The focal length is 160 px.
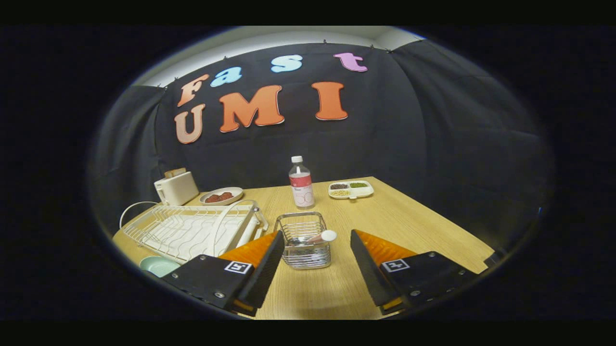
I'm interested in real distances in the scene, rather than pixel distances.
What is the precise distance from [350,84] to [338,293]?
0.878 metres

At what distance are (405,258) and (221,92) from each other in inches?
39.42

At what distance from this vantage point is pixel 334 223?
35.6 cm

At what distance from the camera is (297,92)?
0.646 meters

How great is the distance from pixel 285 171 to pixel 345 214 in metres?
0.423

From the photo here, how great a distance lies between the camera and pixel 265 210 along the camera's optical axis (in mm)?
462

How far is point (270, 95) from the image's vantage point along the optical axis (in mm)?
648

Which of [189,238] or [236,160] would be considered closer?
[189,238]

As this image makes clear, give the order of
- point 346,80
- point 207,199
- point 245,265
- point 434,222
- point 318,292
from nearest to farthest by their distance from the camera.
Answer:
point 245,265
point 318,292
point 434,222
point 207,199
point 346,80

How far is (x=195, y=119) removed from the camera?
2.189ft

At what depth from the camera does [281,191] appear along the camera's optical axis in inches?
25.89

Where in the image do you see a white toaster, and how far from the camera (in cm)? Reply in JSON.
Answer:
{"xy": [176, 188], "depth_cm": 48.3}

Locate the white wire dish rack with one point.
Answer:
(190, 229)

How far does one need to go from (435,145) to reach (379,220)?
2.102 feet

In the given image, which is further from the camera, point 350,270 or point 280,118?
point 280,118

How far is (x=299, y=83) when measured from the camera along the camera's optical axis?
0.635 meters

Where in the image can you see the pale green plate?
[159, 265]

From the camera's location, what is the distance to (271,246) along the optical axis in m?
0.115

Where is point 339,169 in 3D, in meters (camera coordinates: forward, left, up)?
(0.729, -0.130, 0.051)

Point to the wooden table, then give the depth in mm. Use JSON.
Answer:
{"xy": [409, 226], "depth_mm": 287}

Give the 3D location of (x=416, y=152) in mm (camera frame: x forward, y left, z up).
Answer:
(688, -552, 162)

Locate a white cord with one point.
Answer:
(121, 218)

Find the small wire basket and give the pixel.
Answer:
(304, 239)
